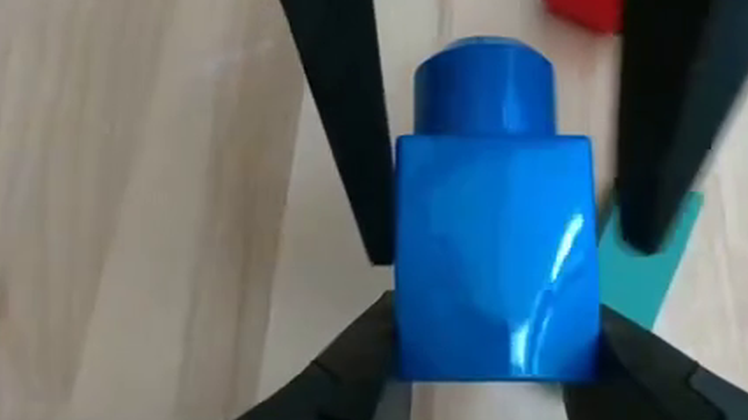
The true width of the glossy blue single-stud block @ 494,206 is 0.030 m.
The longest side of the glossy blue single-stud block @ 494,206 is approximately 0.053 m.
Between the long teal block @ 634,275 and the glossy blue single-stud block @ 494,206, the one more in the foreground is the glossy blue single-stud block.
